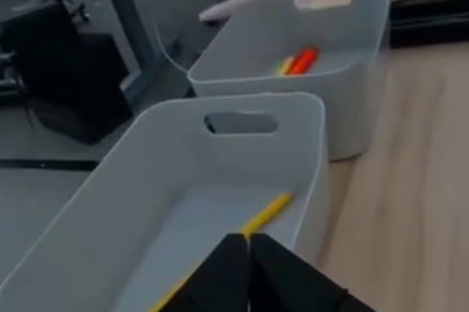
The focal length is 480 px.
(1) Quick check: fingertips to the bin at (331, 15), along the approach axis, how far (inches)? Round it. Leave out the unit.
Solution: 16
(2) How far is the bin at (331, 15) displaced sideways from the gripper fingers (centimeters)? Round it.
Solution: 11 to the right
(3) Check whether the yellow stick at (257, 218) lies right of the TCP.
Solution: Yes.
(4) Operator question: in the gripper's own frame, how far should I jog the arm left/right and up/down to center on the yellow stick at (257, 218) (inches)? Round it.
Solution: 1 to the right, 3 down
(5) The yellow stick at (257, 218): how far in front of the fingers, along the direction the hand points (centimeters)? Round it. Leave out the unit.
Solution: 20
